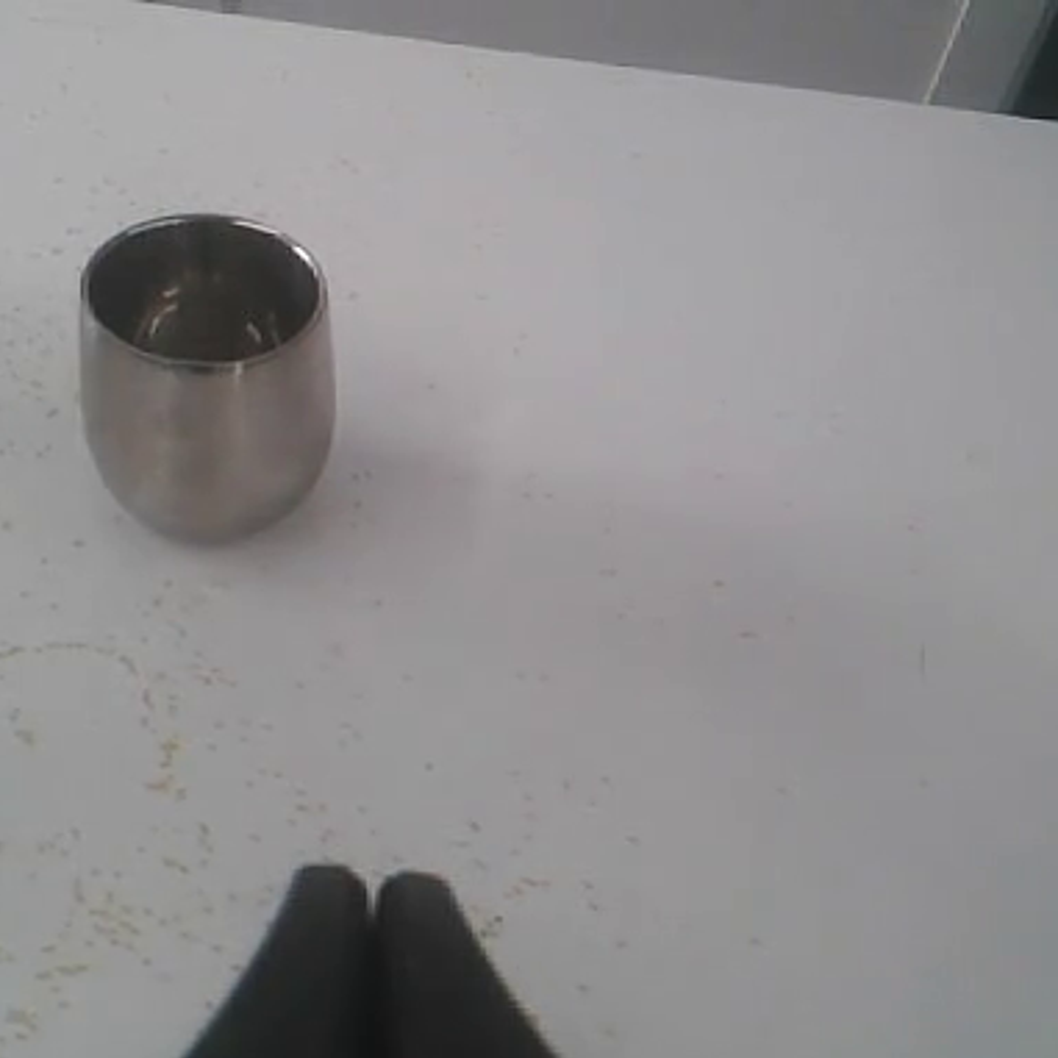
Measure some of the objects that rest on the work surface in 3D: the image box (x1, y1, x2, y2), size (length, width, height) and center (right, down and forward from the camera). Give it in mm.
- stainless steel cup: [81, 214, 336, 541]; [68, 67, 76]; [-93, -39, 395] mm

